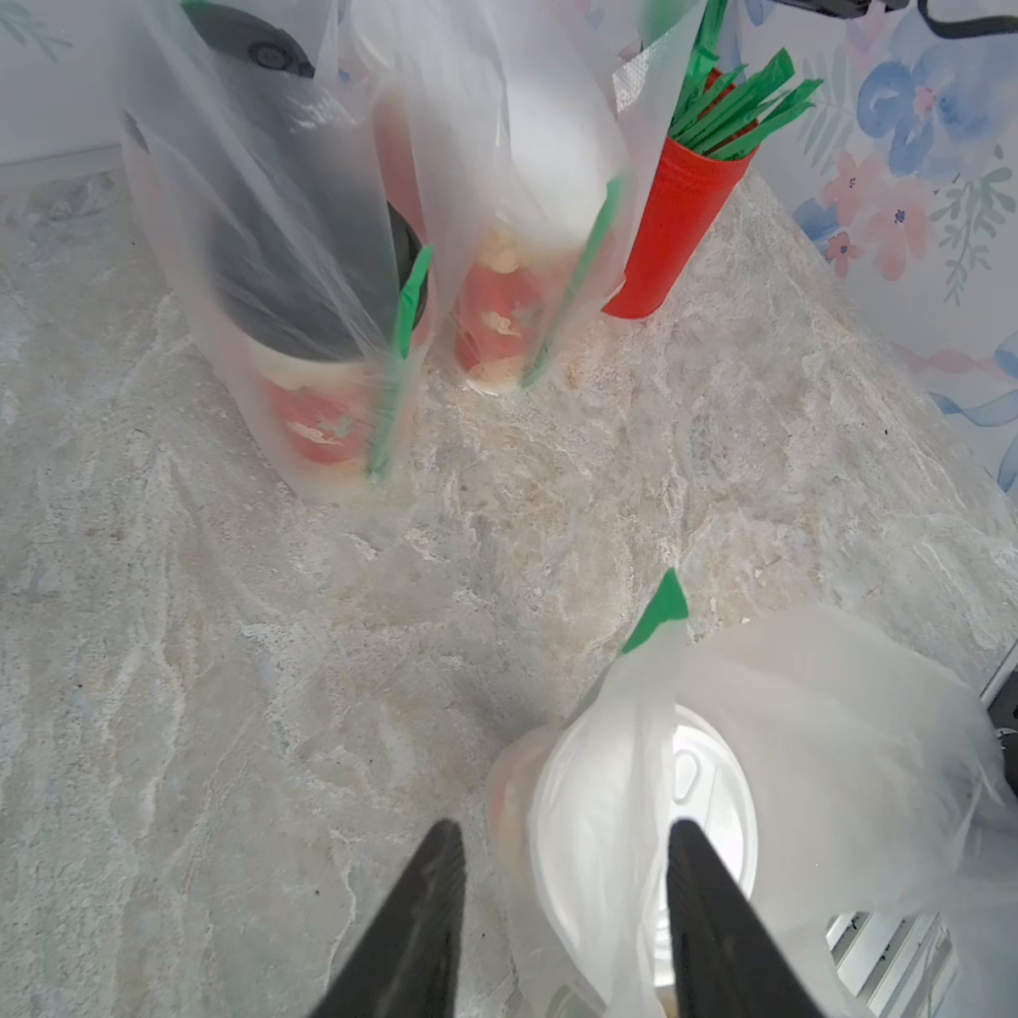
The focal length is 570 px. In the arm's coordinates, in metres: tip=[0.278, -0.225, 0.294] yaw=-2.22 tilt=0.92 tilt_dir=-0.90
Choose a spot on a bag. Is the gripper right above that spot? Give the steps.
Bag: pixel (312, 118)
Spot straight below the gripper: (429, 801)
Offset right in the picture: about -0.070 m
Offset up in the picture: about 0.165 m
Picture right, in the arm's axes = (cos(yaw), sin(yaw)) = (cos(-2.22), sin(-2.22)) = (-0.605, -0.797)
Picture up, in the arm's axes = (-sin(yaw), cos(yaw)) = (0.797, -0.605)
Move = offset right * picture right + offset up * picture up = -0.070 * (-0.605, -0.797) + 0.165 * (0.797, -0.605) = (0.174, -0.044) m
Goal = tip + move = (0.278, -0.225) + (0.174, -0.044) = (0.452, -0.269) m
Length of the move = sqrt(0.174^2 + (-0.044)^2) = 0.179 m
Lined up (within 0.02 m)? 0.179 >= 0.02, so no
